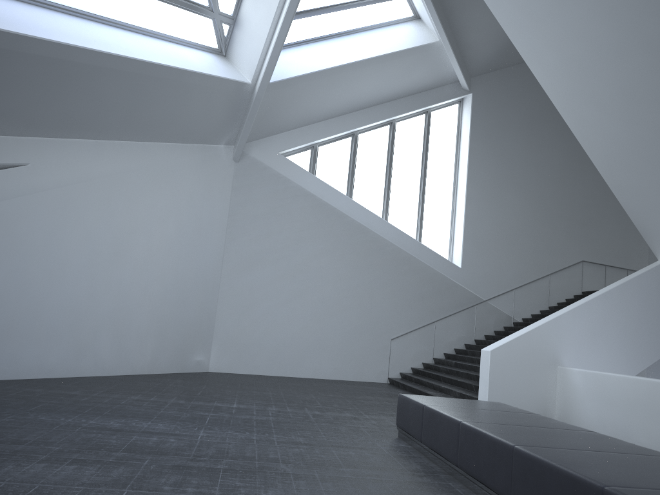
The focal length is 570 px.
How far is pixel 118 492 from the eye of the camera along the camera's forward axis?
4.18 meters

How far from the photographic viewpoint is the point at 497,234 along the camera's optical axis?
18.8 meters

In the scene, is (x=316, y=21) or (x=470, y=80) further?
(x=470, y=80)

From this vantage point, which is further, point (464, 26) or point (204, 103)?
point (464, 26)

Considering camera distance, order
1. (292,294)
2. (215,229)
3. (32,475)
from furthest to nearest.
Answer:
(292,294) > (215,229) > (32,475)

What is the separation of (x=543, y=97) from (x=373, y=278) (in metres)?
9.50

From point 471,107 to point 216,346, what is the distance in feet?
36.9

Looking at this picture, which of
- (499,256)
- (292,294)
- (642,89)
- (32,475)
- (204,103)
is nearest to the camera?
(32,475)

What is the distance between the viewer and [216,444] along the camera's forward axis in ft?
20.1

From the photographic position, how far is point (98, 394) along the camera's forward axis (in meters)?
8.84

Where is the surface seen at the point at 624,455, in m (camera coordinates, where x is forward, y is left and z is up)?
(4.54, -2.34, -1.65)

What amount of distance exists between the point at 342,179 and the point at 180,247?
232 inches

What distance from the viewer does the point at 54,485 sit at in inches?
166

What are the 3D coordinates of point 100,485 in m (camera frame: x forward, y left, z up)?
(4.32, 1.74, -1.79)

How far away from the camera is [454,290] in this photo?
58.8 ft

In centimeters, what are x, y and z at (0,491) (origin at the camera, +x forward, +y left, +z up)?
(395, 228, -169)

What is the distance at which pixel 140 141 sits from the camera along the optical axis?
12344 mm

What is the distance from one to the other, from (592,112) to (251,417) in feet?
27.7

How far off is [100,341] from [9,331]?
2.00 meters

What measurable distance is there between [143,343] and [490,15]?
42.9ft

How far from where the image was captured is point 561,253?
19.9 m

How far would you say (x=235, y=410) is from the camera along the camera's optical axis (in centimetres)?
865

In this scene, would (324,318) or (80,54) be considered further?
(324,318)
